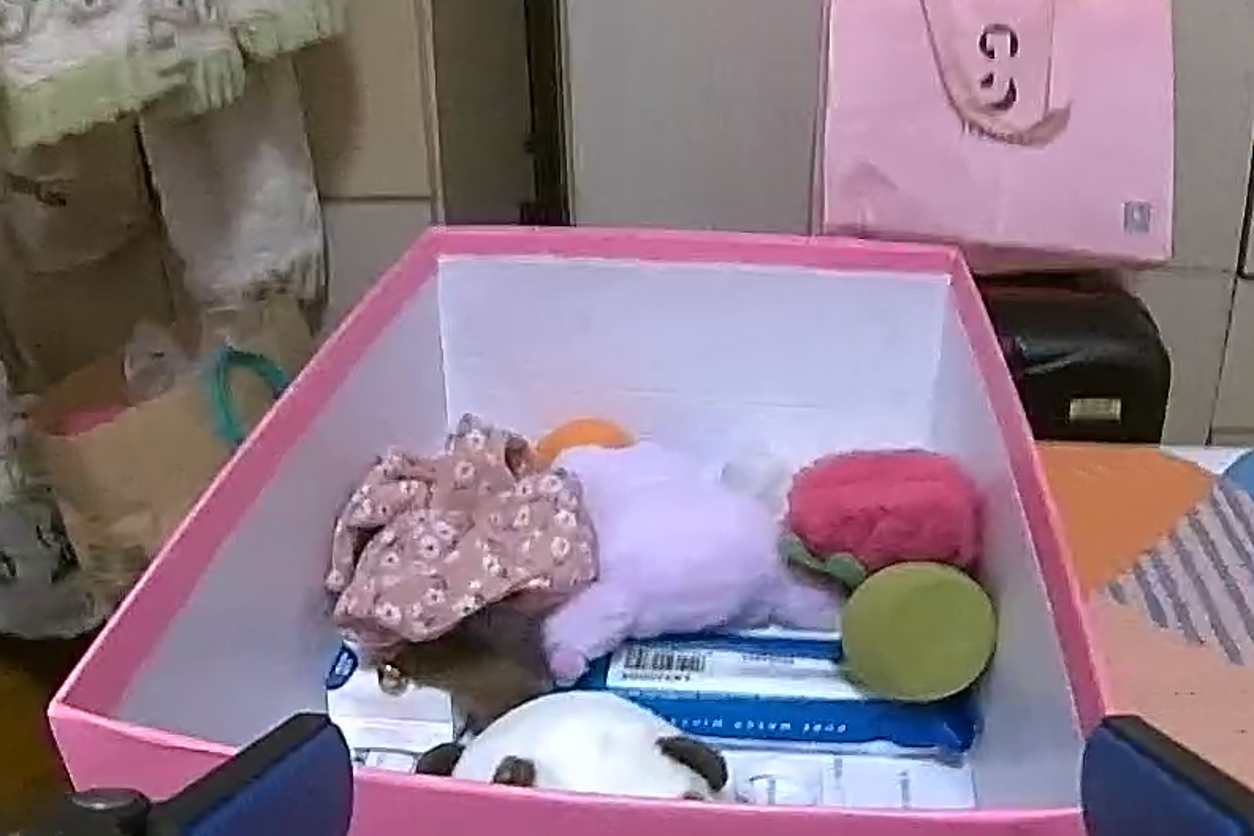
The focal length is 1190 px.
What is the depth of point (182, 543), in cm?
25.6
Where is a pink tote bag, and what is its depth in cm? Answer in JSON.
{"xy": [998, 106], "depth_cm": 99.2}
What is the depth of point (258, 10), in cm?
101.5
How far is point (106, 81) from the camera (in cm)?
83.9
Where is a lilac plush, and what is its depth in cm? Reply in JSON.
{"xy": [673, 553], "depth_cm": 36.0}
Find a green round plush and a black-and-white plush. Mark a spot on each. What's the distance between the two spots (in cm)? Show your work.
Green round plush: at (917, 634), depth ≈ 33.2 cm
Black-and-white plush: at (596, 749), depth ≈ 25.2 cm
Difference across the image ≈ 8.6 cm
Depth difference = 33.2 - 25.2 = 8.0 cm
Straight-line distance = √(difference across the image² + depth difference²) = √(8.6² + 8.0²) = 11.7 cm
